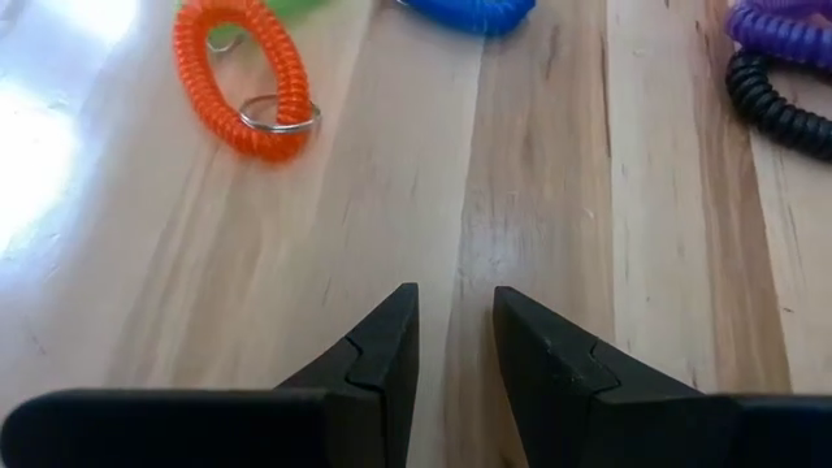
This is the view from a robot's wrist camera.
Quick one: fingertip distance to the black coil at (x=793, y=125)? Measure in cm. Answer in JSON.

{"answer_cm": 11.7}

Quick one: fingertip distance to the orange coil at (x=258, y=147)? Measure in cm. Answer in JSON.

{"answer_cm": 7.8}

